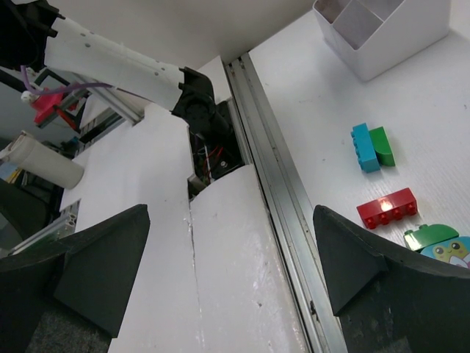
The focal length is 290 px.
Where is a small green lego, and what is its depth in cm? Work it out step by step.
Location: (379, 137)
Opposite edges: (376, 129), (388, 166)
Size in the image = √((388 − 376)² + (166 − 129)²) = 39 px
True size ≈ 5.3 cm
Depth = focal length × true size / size in the image = 290 × 5.3 / 39 = 39.4 cm
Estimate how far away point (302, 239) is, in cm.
41.4
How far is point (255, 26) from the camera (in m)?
0.73
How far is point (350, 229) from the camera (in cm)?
10.6
